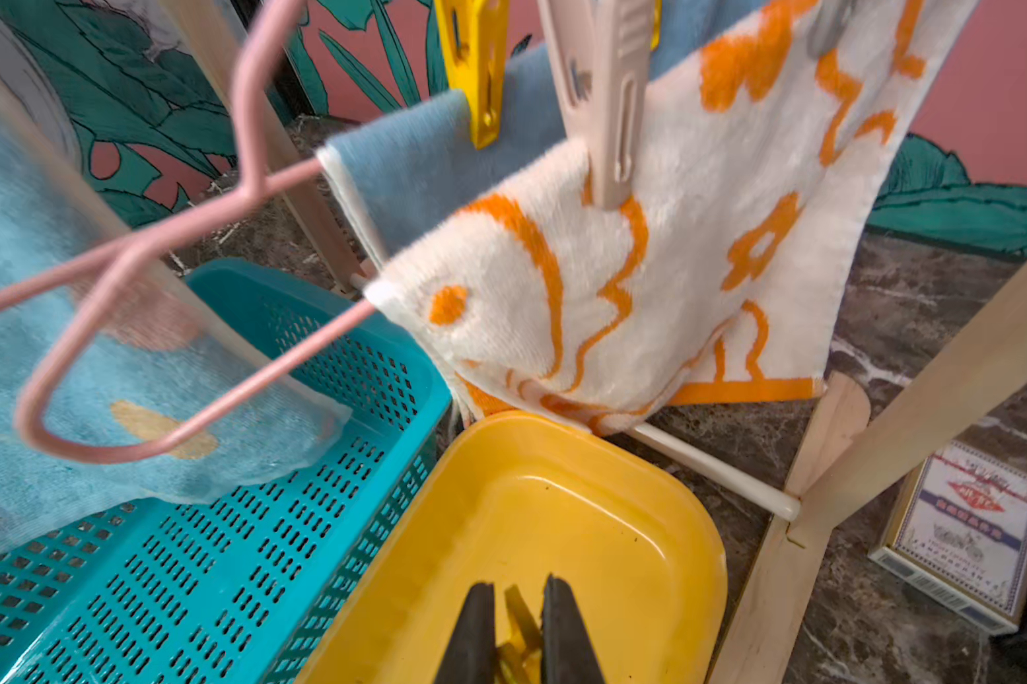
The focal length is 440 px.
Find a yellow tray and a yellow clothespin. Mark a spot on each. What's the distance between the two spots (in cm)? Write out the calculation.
Yellow tray: at (533, 502), depth ≈ 30.6 cm
Yellow clothespin: at (471, 12), depth ≈ 13.0 cm
Offset in the image plane ≈ 19.2 cm
Depth offset = 30.6 - 13.0 = 17.6 cm
Total distance = √(offset in the image plane² + depth offset²) = √(19.2² + 17.6²) = 26.0 cm
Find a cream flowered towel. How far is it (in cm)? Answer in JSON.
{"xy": [586, 315], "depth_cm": 16.9}
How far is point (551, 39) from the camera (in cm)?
11.6
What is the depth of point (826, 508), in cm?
22.3
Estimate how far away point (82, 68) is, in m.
0.535
